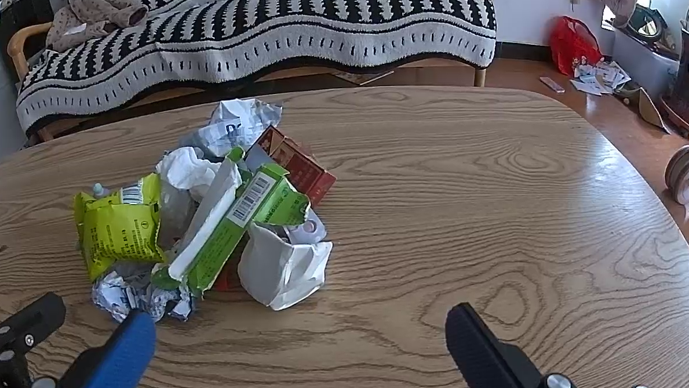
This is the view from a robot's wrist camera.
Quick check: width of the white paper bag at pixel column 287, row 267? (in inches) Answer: 2.4 inches.
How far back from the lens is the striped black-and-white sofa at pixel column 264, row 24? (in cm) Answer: 87.6 centimeters.
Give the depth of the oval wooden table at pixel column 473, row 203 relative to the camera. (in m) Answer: 0.322 meters.
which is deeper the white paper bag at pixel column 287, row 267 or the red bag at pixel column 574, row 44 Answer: The red bag.
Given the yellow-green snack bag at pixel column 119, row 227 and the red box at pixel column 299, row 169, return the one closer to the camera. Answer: The yellow-green snack bag.
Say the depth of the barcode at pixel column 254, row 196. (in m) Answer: 0.244 meters.
